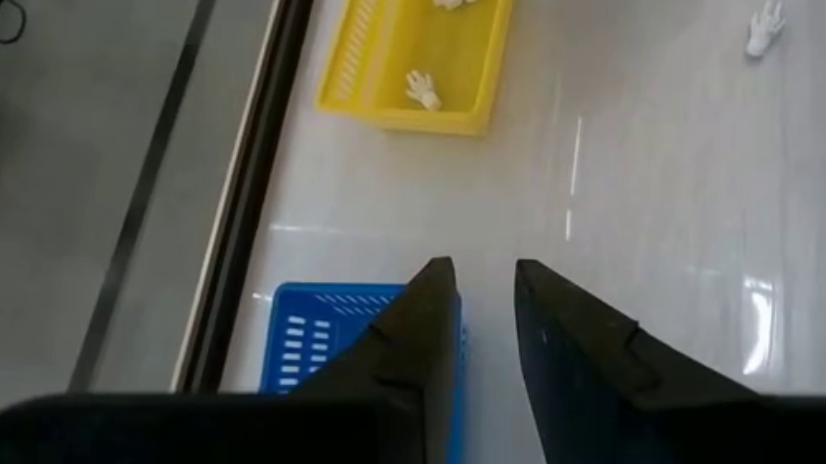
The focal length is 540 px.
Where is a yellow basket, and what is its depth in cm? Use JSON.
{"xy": [402, 35], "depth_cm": 40.5}
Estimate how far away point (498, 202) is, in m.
0.346
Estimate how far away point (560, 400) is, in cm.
7.7
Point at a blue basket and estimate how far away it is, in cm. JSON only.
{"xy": [324, 314], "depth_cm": 33.7}
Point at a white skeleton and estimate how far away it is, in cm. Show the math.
Pixel: (765, 23)
Endpoints: (746, 51), (780, 4)
Span in pixels = sqrt((780 - 746)**2 + (51 - 4)**2) = 58 px
Physical span ~ 3.6 cm
Depth = focal length * physical span / span in pixels = 540 * 3.6 / 58 = 33.5 cm
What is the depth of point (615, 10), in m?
0.361
